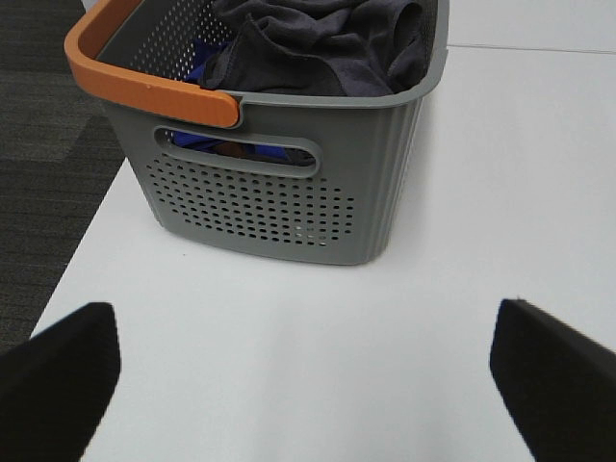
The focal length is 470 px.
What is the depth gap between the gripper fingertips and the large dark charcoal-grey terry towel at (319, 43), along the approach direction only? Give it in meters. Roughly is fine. Approx. 0.44 meters
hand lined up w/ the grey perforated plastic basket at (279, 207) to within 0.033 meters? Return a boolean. False
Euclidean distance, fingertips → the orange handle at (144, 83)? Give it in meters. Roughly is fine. Approx. 0.23 meters
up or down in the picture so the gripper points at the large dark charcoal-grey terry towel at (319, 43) Up
